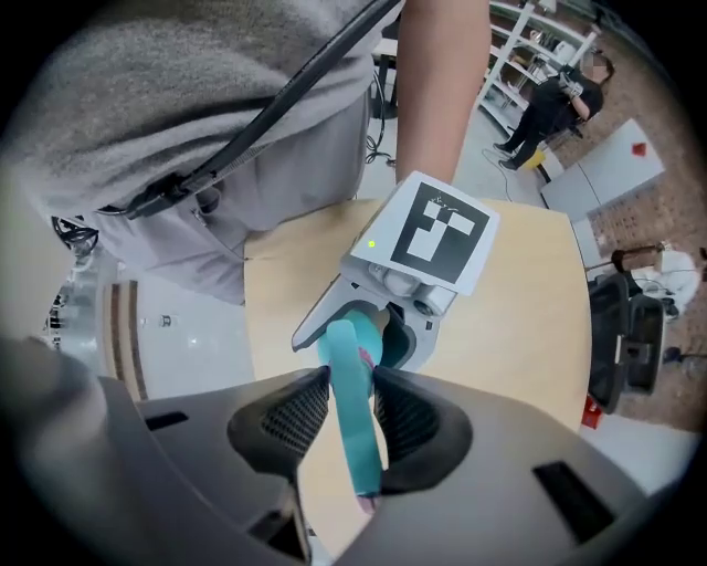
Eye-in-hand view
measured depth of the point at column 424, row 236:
10.3 cm
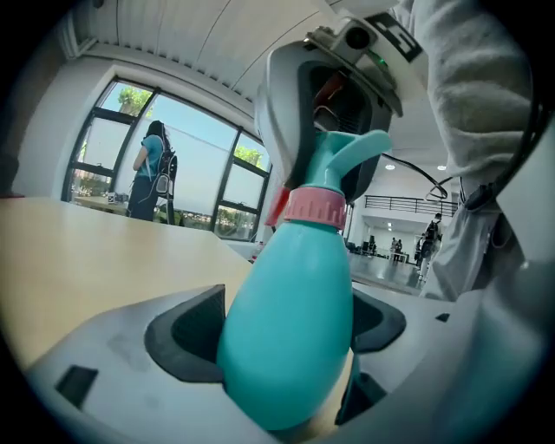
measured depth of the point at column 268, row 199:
275.4 cm
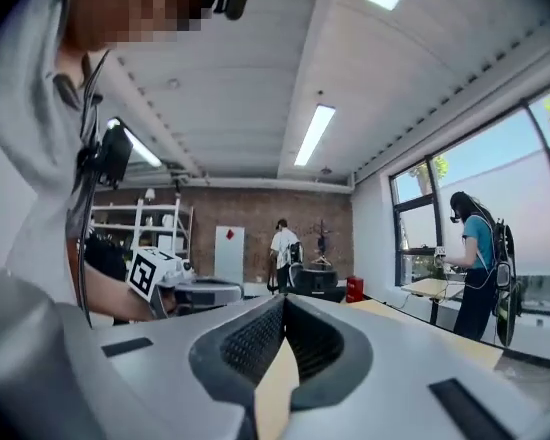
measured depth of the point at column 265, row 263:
326.0 cm
